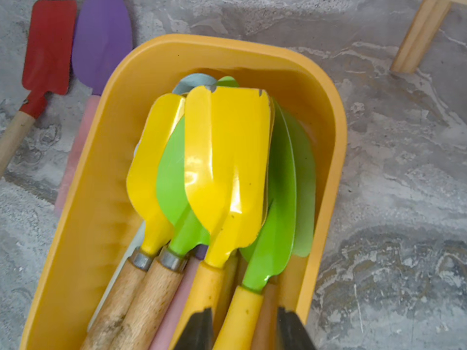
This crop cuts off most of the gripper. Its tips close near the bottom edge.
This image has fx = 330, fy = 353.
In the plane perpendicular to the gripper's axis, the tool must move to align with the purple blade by 14.1 centimeters left and 2.7 centimeters up.
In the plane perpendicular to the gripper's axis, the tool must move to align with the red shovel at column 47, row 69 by 20.6 centimeters left and 0.2 centimeters up.
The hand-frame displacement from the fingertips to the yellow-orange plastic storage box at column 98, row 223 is 10.9 centimeters left, 6.6 centimeters down and 12.4 centimeters forward.
